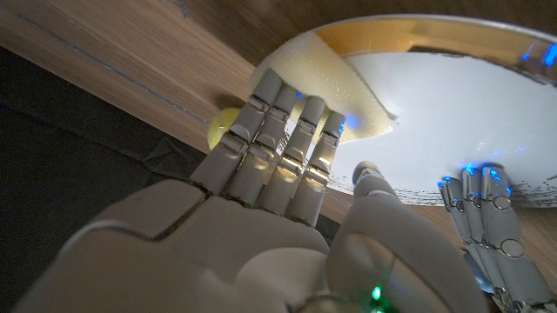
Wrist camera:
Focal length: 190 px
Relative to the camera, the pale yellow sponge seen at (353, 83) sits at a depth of 11.2 centimeters.
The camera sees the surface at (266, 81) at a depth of 11.9 centimeters.
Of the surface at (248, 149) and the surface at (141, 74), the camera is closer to the surface at (248, 149).
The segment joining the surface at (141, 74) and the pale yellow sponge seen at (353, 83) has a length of 20.5 centimeters.
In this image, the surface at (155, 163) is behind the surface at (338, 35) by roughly 42.5 centimeters.
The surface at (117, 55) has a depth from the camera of 18.0 centimeters.
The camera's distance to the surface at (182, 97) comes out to 21.1 centimeters.
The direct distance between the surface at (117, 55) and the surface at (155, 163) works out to 39.9 centimeters.
